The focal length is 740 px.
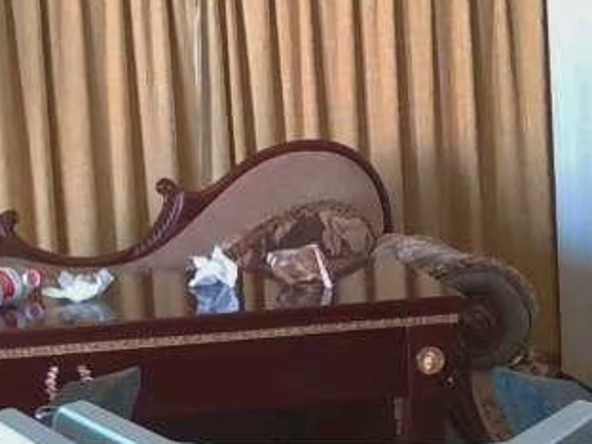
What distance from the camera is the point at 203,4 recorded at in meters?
3.153

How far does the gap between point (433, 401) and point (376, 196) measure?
1652 mm

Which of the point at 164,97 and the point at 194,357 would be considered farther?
the point at 164,97

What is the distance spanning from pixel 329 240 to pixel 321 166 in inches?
14.67

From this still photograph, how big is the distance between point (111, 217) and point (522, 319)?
1.893 m

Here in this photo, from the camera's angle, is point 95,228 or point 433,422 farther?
point 95,228

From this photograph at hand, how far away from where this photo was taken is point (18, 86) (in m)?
3.106

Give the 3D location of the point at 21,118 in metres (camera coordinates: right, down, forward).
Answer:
(-1.164, -0.440, 3.117)

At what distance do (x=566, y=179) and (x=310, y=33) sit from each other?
124.6cm

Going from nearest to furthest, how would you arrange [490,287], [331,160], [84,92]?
[490,287], [331,160], [84,92]

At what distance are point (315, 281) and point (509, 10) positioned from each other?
254.5cm

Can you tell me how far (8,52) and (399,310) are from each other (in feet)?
8.342

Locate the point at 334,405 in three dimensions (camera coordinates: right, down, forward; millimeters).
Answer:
(60, 281, 1146)

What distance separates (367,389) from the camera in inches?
44.22

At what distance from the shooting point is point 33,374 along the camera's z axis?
1.074 meters

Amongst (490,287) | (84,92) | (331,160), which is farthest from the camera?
(84,92)

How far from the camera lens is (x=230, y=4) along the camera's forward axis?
3.200m

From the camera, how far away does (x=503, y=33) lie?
132.78 inches

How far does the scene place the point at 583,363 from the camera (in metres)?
2.872

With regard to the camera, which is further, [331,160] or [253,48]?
[253,48]

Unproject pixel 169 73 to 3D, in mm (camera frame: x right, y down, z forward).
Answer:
(-537, -635, 3142)

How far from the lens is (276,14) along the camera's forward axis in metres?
3.239

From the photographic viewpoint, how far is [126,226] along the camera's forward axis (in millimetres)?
3204
